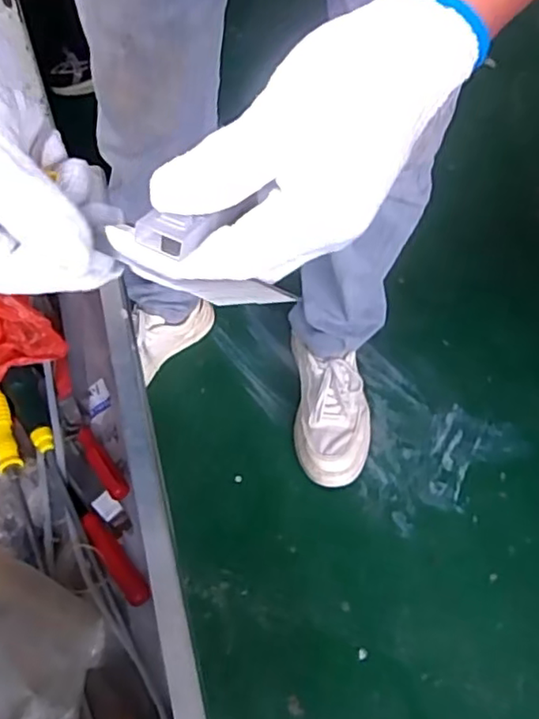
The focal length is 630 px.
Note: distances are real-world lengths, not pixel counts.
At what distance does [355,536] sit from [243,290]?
0.66m

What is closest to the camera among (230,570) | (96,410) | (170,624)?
(170,624)

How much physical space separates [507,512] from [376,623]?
0.813 ft

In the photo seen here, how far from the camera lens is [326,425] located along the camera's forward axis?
882 mm

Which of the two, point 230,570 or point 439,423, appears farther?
point 439,423

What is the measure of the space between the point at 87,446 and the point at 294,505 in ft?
1.15

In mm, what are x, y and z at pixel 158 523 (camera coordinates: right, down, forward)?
(-89, 130, 493)

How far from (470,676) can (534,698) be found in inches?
2.88

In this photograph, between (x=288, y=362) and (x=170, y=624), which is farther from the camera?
(x=288, y=362)

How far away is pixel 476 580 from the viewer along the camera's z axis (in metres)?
0.86

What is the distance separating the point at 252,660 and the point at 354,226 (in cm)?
66.3

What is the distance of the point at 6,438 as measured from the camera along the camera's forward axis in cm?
63.4

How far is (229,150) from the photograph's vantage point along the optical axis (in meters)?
0.26

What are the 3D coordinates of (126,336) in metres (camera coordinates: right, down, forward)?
(-0.134, -0.021, 0.572)

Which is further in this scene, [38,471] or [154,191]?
[38,471]

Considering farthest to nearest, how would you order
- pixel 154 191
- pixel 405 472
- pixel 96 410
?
pixel 405 472
pixel 96 410
pixel 154 191

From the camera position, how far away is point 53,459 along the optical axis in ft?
2.11

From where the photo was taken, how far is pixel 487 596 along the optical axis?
85.7cm

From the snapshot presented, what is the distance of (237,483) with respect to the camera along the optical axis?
0.89 m

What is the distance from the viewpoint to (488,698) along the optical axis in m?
0.78

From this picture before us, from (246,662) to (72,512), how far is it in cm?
31.2

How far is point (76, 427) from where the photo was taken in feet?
2.21

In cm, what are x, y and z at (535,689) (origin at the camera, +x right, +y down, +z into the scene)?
(30.9, 39.0, 79.3)
